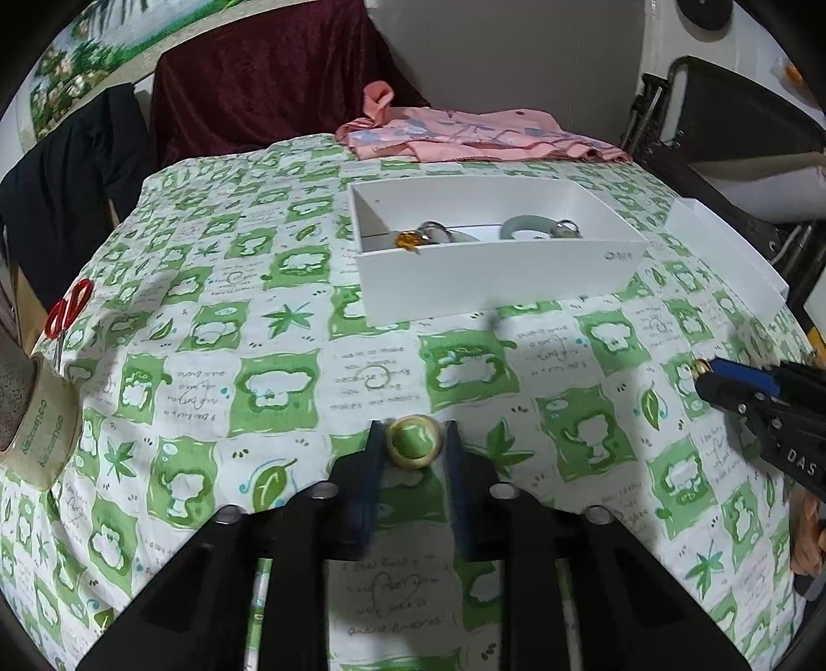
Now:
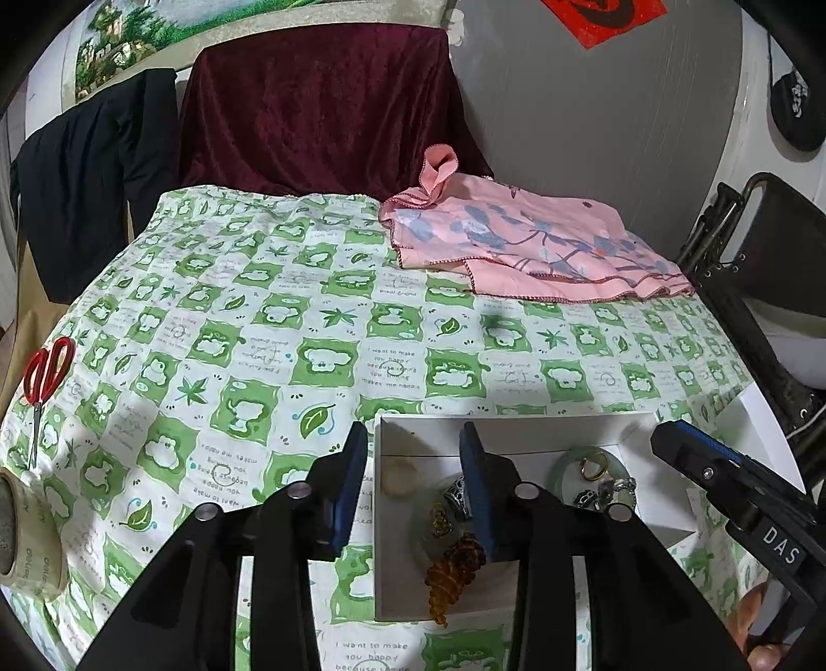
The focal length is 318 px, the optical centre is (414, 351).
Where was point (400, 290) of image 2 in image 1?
[360, 168]
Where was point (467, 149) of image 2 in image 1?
[403, 87]
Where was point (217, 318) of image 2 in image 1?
[220, 214]
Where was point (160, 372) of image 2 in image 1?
[177, 254]
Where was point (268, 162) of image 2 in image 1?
[235, 128]
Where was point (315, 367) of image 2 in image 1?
[303, 211]
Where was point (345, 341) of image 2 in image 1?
[323, 197]
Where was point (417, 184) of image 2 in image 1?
[362, 114]
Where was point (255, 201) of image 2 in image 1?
[231, 158]
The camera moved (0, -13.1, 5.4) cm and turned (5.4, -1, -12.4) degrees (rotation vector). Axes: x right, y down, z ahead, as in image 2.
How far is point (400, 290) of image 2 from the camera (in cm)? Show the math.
In image 1: (360, 168)
Lens distortion: too large to triangulate
Estimated depth ≈ 28.3 cm
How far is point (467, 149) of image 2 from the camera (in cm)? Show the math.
In image 1: (403, 87)
Lens distortion: too large to triangulate
Estimated depth ≈ 53.8 cm
